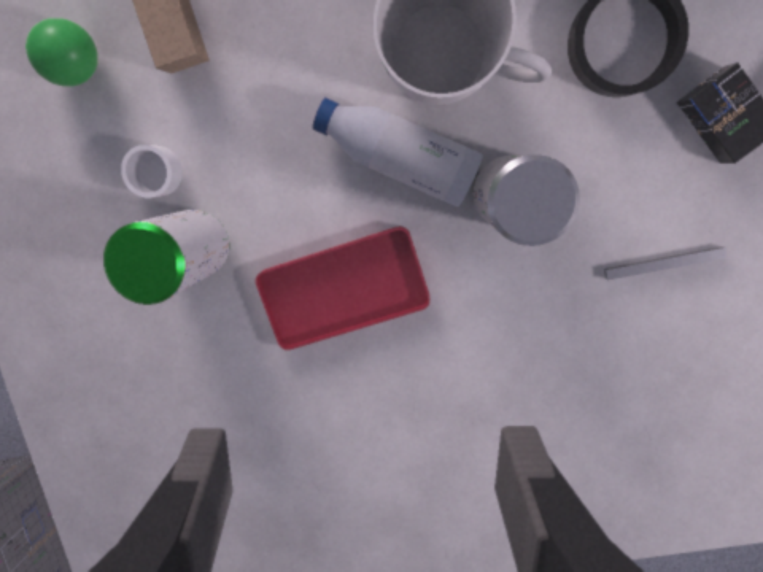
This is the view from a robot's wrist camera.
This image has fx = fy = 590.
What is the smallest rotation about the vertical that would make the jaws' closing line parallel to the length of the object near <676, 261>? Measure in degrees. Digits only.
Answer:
12
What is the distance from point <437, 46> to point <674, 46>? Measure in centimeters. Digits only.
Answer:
20
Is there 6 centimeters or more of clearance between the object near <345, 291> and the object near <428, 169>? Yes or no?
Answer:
No.
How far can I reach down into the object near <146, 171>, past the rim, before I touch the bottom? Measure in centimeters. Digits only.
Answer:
2
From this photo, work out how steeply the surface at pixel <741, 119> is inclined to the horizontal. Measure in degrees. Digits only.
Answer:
0
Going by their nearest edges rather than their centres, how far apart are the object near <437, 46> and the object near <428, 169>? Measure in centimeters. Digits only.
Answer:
2
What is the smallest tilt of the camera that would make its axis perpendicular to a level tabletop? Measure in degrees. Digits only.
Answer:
13
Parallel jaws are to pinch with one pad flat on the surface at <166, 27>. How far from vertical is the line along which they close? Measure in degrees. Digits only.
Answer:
0
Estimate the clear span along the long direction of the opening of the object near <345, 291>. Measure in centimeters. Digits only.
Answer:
15
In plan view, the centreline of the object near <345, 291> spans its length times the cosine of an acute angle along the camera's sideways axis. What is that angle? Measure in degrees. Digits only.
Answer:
18
